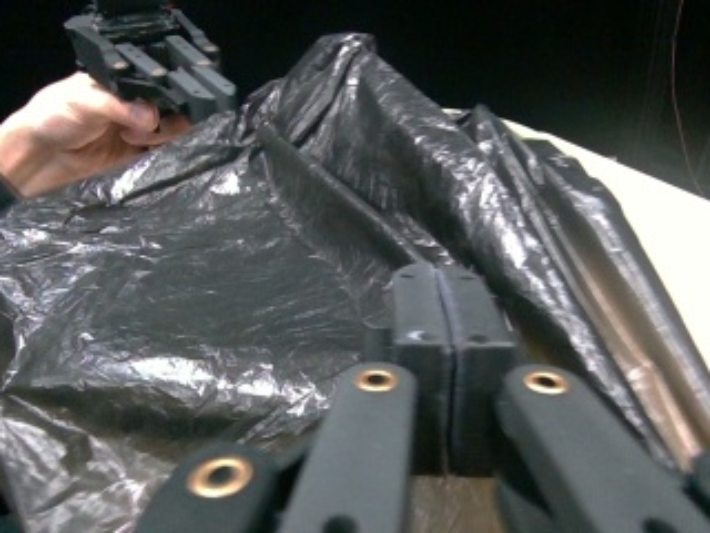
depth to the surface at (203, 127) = 262 millimetres
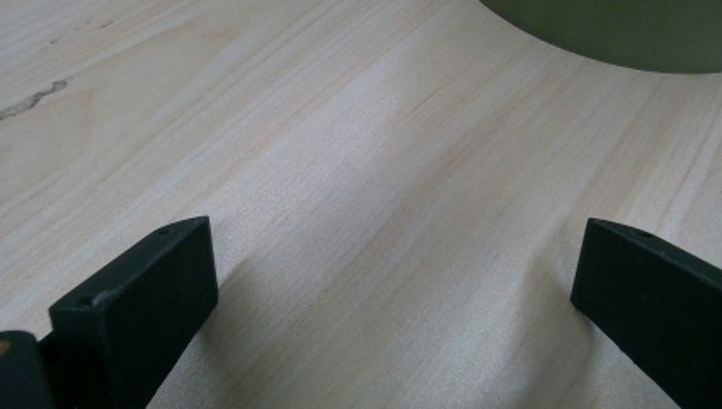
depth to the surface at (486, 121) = 125 millimetres
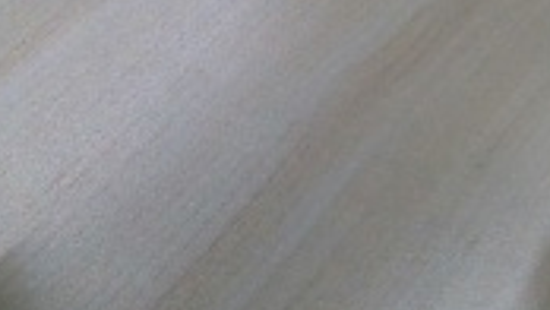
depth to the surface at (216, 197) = 106 millimetres
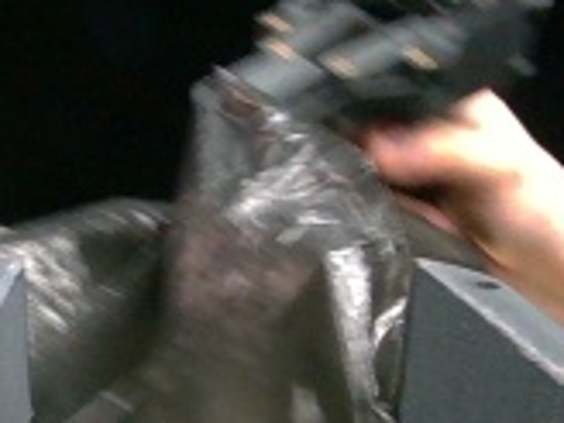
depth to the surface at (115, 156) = 1430 millimetres
